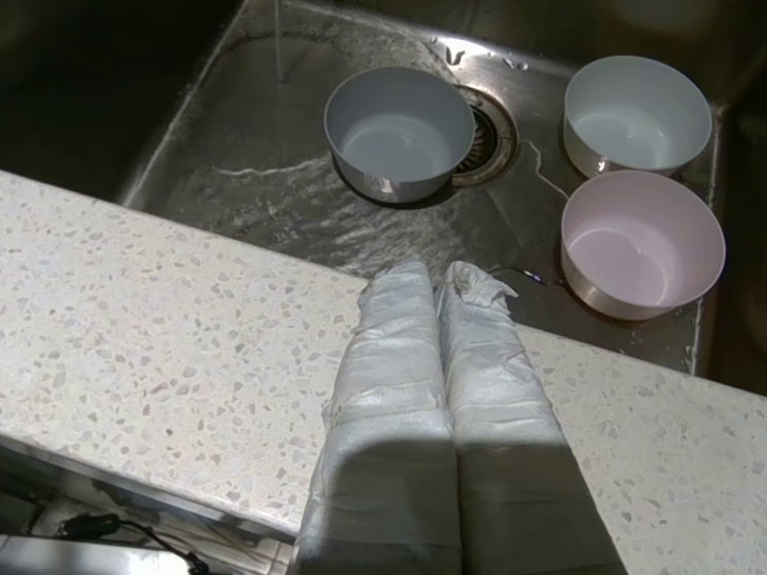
How long would a straight line from the round strainer drain to the blue bowl seen at (399, 132) be? Measure in centimeters.
Answer: 8.0
narrower than 9cm, the blue bowl seen at (399, 132)?
Answer: no
How far does the pink bowl seen at (641, 240) lie from the point of view of this shot? Measure in centimeters.
Answer: 50.8
Compute the norm of the vector from the pink bowl seen at (641, 240) to the white bowl seen at (636, 113). Measure in centimeters.
Answer: 13.5
